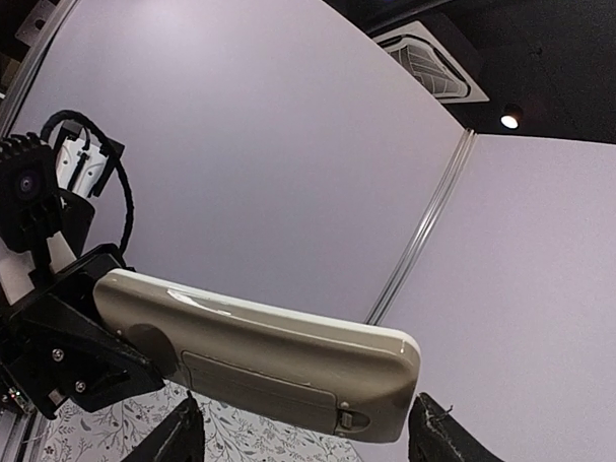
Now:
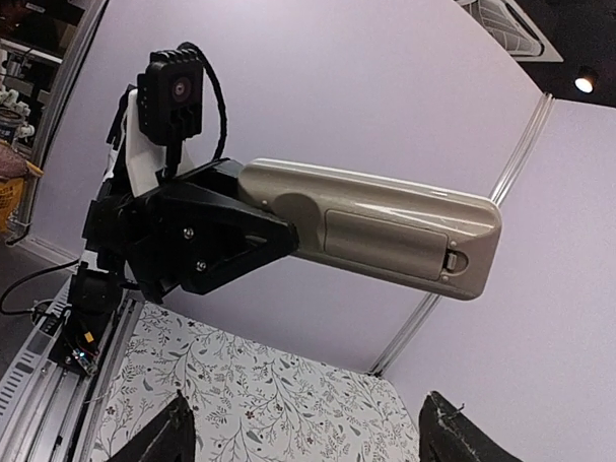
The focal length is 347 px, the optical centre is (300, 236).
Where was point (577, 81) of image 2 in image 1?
[503, 118]
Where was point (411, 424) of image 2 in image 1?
[356, 457]
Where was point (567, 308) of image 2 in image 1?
[499, 328]
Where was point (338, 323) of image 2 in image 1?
hidden
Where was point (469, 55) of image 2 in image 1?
[392, 97]
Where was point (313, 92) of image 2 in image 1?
[241, 136]
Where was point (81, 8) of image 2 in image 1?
[27, 44]
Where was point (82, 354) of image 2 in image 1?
[18, 393]
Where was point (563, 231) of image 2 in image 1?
[489, 256]
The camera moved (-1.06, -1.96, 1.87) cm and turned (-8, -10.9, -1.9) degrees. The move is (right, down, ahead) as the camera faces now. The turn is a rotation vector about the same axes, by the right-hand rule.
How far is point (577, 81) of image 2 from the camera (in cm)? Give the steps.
Same point in image 1: (503, 118)
Lens distortion: too large to triangulate
Depth by eye ≈ 195.2 cm
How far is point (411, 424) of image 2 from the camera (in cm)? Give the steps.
Same point in image 1: (356, 457)
Lens distortion: too large to triangulate
Depth by eye ≈ 76.0 cm
